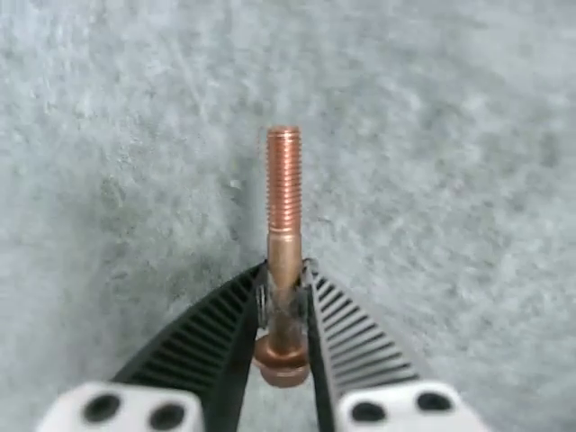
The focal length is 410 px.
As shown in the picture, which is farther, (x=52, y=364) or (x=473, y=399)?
(x=52, y=364)

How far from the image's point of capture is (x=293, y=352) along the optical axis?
4.87 inches

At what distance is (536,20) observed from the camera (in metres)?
0.117

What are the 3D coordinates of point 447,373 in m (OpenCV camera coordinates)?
(0.066, 0.065, 0.168)

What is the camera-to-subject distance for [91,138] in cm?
17.1

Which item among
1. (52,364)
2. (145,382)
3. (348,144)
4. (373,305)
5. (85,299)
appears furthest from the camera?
(52,364)

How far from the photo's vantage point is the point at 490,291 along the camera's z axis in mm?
150

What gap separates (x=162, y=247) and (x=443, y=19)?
13.9 centimetres

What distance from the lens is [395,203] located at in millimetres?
147

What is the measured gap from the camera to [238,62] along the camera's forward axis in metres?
0.143

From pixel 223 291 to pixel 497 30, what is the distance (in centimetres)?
11.0

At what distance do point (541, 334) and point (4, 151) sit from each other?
0.786ft

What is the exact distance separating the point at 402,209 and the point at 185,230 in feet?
0.297

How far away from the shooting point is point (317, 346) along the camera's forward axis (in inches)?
3.78

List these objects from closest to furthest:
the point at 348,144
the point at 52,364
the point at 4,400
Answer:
the point at 348,144 → the point at 52,364 → the point at 4,400

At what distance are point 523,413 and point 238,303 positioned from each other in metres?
0.136

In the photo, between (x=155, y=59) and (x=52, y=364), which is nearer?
(x=155, y=59)

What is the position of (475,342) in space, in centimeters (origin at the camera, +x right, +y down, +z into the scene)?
(7.3, 4.9, 16.0)

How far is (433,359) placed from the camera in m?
0.167

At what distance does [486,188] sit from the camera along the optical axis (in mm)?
137

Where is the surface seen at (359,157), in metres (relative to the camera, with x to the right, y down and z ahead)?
(0.025, -0.021, 0.144)

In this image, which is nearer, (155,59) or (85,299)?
(155,59)

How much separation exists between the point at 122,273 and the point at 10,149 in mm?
75
